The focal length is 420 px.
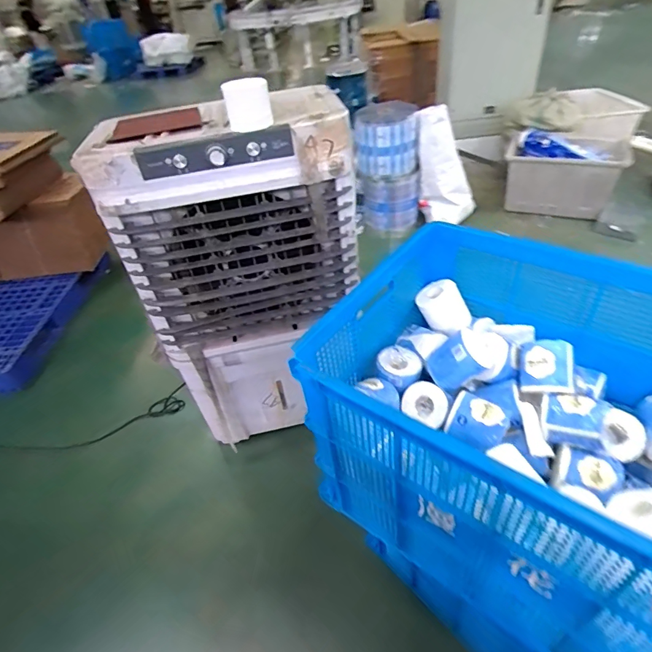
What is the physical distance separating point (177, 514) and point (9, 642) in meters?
0.574

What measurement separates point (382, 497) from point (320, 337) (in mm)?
365

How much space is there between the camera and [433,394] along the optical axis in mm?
927

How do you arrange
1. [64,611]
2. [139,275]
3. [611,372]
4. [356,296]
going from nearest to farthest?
[356,296], [611,372], [139,275], [64,611]

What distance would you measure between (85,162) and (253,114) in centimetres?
41.8

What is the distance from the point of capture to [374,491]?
2.889 ft

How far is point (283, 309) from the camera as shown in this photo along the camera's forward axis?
1386 millimetres

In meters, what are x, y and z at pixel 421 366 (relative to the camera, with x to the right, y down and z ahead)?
(0.219, 0.092, 0.969)

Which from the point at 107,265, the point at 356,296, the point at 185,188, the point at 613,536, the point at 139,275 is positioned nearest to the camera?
the point at 613,536

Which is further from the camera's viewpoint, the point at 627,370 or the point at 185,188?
the point at 185,188

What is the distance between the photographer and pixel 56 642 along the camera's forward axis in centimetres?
132.5

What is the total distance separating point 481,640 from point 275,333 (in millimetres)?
1051

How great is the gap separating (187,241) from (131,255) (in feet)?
0.522

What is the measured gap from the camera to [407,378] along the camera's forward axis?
961 mm

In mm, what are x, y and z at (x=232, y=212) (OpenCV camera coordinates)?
(-256, -309, 1154)

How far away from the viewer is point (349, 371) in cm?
95.1

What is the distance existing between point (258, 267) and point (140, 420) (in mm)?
1069

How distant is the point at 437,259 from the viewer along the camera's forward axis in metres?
1.040

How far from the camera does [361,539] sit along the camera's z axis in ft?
4.958

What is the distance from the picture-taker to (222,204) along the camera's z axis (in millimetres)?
1125

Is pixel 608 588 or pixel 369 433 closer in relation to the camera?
pixel 608 588

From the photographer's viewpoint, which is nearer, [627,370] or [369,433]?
[369,433]

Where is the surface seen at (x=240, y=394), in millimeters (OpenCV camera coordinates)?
(-320, 256, 1581)
